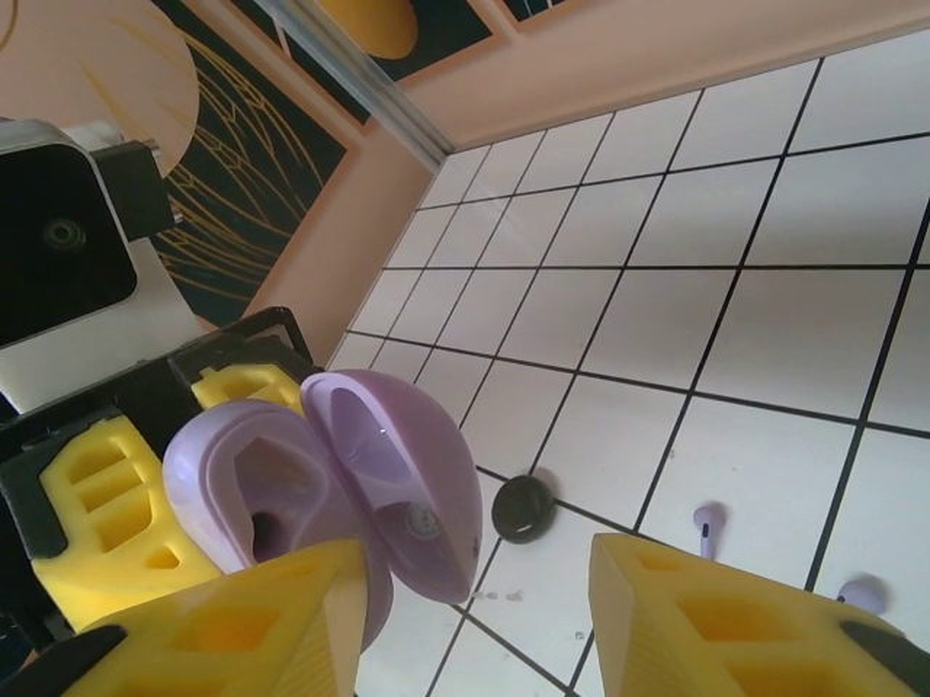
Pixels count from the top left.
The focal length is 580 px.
- Would a gripper moving from the lilac earbud @ (x=863, y=591) to the dark round disc need to go rightward in the frame?
- No
- With x increasing to the right across the image, is the x-coordinate of the dark round disc less than that of the lilac earbud @ (x=863, y=591)?
- Yes
- Switching sharp focus from the lilac earbud @ (x=863, y=591) to the dark round disc, should the focus distance move nearer or farther?
- Farther
